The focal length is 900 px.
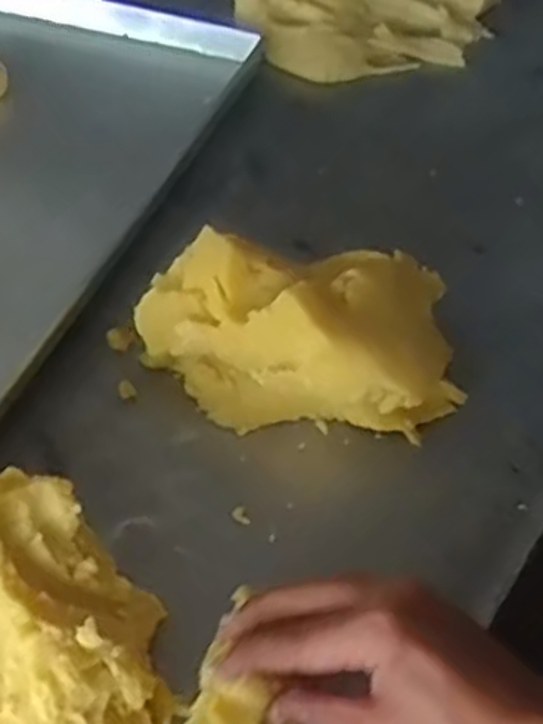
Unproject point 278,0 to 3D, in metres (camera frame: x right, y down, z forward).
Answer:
(0.006, -0.317, 0.794)

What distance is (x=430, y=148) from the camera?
0.718m

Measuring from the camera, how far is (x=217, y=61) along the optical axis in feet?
2.527

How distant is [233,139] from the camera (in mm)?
728

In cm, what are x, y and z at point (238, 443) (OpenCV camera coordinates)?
(-2.0, 4.9, 54.6)

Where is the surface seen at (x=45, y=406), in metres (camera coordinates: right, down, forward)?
(-0.139, 0.027, 0.563)

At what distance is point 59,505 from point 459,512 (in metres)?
0.224

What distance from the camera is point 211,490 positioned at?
525 mm

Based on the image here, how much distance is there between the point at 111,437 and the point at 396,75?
425mm

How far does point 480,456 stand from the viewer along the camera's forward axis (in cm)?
53.5

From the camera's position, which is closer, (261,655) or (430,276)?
(261,655)

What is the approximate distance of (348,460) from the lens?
1.754 feet

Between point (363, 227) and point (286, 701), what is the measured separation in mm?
374

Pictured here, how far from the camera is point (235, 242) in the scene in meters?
0.529

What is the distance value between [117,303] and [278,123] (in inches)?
9.35

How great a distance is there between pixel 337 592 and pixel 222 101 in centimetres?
46.7

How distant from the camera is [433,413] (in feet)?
1.770

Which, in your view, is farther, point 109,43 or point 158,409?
point 109,43

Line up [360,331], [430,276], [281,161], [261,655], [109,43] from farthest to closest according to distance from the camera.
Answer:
[109,43] → [281,161] → [430,276] → [360,331] → [261,655]

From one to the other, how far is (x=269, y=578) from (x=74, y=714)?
124 millimetres

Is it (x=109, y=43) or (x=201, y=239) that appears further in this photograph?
(x=109, y=43)

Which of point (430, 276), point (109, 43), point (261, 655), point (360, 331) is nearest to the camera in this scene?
point (261, 655)

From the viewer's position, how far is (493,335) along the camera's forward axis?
1.966ft
